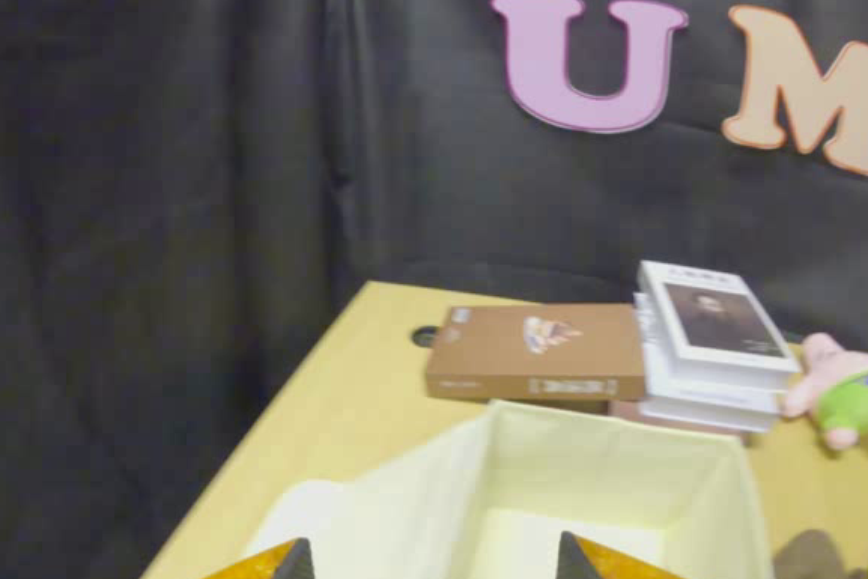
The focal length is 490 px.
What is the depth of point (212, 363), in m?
0.73
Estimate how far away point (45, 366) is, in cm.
45.4
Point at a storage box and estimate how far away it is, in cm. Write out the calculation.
Position in the image: (557, 349)
Endpoints: (430, 352), (641, 352)
Span in pixels = 641 - 430 = 211 px
Real span ≈ 26.8 cm
Distance = focal length * real span / span in pixels = 490 * 26.8 / 211 = 62.2 cm
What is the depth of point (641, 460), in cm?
36.1
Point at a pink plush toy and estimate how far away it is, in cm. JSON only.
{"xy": [858, 394], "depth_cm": 47.1}
